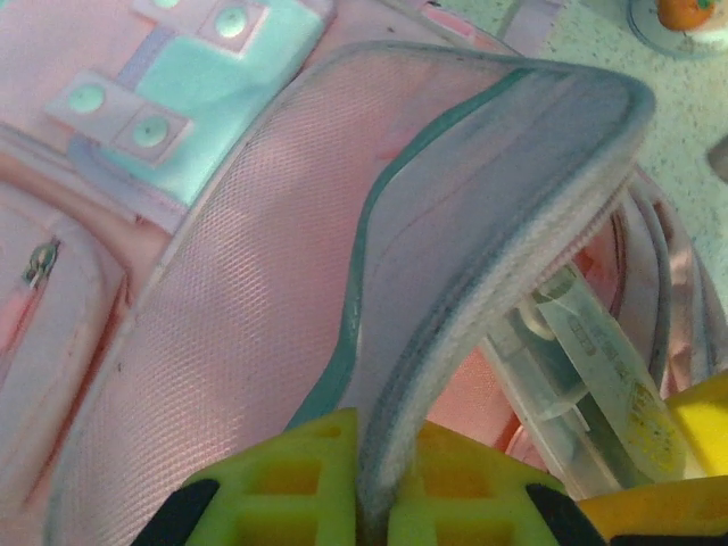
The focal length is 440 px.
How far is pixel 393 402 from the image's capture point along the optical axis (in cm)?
6.8

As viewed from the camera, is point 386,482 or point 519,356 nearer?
point 386,482

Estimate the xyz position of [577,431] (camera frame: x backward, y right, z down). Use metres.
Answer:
(-0.128, 0.062, 0.046)

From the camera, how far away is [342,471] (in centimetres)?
6.6

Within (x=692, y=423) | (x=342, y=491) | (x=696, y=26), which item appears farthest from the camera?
(x=696, y=26)

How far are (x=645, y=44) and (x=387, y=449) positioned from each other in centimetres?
35.1

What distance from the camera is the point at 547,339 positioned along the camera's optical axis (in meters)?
0.13

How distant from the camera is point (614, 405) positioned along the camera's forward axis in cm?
12.7

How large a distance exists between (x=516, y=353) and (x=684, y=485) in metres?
0.05

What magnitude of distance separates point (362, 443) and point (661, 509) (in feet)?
0.24

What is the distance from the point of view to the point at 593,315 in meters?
0.13

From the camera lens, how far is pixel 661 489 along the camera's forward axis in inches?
3.95

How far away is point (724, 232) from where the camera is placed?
0.26 m

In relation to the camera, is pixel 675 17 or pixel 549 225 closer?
pixel 549 225

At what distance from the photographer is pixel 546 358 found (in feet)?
0.43

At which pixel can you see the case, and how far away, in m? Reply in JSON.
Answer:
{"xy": [580, 375], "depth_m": 0.128}

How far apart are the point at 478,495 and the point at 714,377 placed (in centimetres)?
11.5

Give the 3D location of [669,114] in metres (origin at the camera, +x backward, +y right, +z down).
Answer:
(-0.285, 0.199, -0.103)
